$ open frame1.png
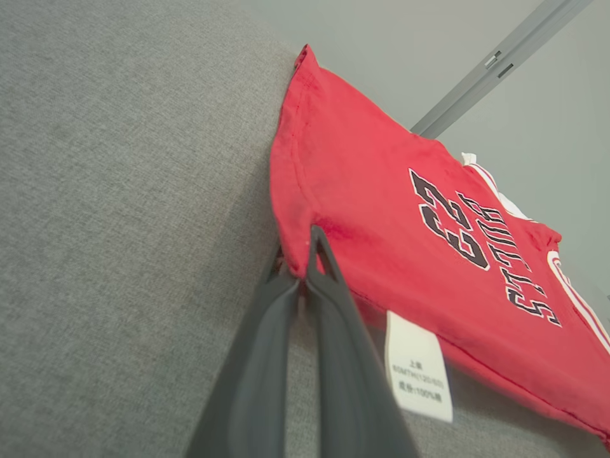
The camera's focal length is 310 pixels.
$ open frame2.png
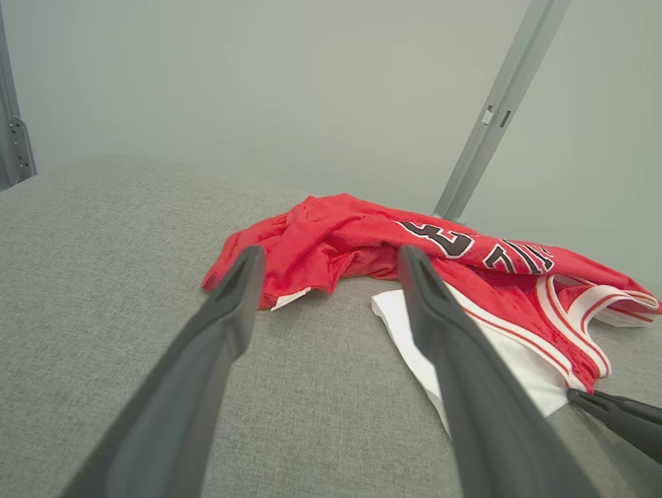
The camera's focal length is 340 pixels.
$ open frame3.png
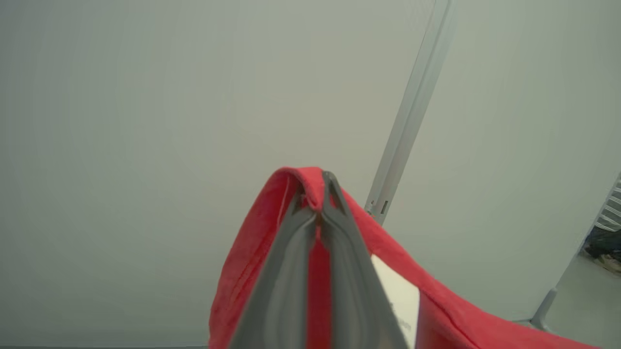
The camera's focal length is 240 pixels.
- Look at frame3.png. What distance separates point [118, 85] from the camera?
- 0.293 meters
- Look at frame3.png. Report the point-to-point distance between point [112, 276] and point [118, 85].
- 0.324 meters
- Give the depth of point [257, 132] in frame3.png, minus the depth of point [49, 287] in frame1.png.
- 0.258 meters
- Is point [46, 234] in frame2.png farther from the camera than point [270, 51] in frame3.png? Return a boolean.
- false
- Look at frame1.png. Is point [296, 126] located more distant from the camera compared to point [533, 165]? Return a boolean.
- false
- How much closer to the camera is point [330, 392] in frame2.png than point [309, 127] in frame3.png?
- 0.166 meters
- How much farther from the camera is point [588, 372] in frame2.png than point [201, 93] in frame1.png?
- 0.075 meters
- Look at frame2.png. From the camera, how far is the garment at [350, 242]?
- 0.290 meters
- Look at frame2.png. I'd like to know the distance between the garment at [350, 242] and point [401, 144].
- 0.460 meters
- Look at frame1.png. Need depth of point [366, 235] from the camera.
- 0.188 meters
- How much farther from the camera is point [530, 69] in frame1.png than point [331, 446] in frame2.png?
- 0.429 meters
